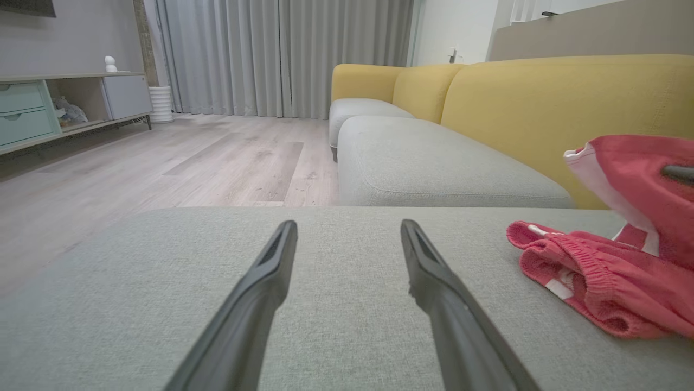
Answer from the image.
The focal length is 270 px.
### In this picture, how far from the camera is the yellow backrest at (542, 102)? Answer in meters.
Approx. 0.8m

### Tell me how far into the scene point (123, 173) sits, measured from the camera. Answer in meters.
Approx. 1.5m

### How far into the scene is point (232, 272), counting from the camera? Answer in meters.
Approx. 0.3m

